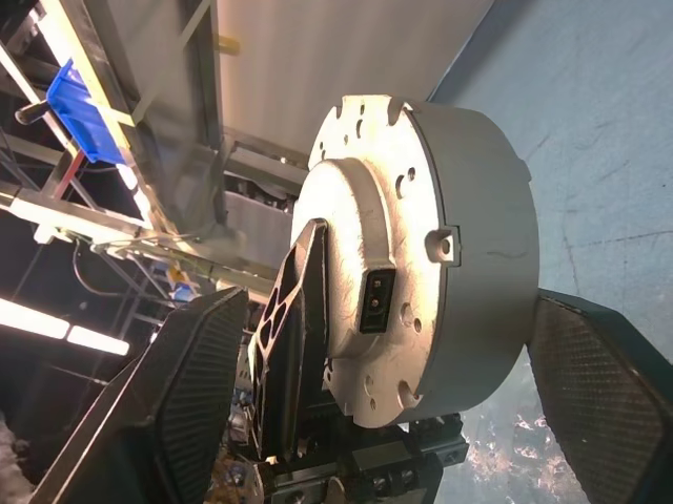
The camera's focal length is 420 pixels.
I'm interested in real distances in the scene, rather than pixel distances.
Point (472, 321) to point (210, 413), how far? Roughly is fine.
~0.05 m
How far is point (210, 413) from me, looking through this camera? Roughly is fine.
~0.08 m
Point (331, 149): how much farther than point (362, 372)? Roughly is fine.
~0.02 m
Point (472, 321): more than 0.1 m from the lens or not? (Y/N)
N
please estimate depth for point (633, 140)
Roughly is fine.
~0.23 m
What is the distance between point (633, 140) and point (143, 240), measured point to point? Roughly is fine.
~0.78 m
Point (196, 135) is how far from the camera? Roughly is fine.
~0.80 m
